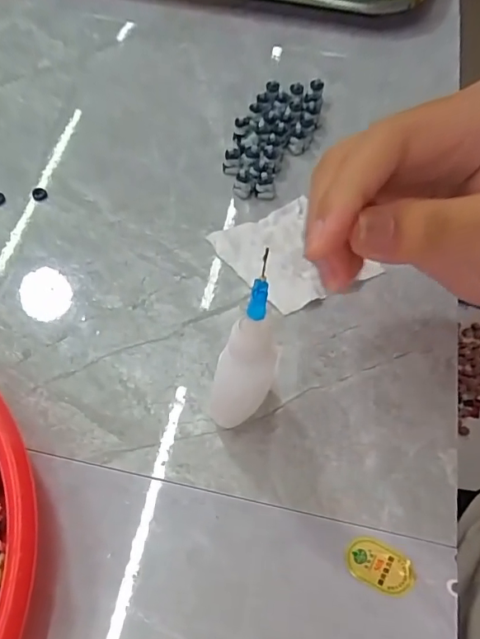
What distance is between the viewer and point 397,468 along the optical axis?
0.212 meters

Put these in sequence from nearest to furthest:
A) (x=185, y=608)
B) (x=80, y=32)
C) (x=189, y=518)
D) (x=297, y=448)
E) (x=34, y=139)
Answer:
1. (x=185, y=608)
2. (x=189, y=518)
3. (x=297, y=448)
4. (x=34, y=139)
5. (x=80, y=32)

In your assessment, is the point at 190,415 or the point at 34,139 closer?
the point at 190,415

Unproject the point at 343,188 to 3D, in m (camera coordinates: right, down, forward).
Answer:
(0.031, -0.039, 0.169)

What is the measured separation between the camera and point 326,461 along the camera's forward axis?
211 millimetres

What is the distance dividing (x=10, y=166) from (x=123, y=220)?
0.297 ft

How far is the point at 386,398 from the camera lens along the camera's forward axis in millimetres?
232

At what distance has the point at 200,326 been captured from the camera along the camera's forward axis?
25.0 cm

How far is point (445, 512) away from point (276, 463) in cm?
7.3

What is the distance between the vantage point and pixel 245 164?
316 millimetres

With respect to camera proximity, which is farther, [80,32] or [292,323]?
[80,32]

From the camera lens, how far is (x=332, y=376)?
0.782 feet

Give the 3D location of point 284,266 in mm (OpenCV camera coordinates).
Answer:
(23, -25, 274)

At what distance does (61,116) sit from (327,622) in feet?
1.125

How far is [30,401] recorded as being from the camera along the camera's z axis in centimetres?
21.5

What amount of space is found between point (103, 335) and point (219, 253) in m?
0.081

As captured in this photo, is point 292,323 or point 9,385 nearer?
point 9,385

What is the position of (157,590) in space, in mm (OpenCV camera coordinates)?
(-33, 111, 170)

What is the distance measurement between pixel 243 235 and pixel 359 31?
0.220m

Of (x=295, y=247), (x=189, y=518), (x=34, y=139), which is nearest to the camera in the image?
(x=189, y=518)

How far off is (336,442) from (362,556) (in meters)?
0.051

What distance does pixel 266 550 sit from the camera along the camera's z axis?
185 millimetres

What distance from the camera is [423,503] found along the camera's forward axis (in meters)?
0.204
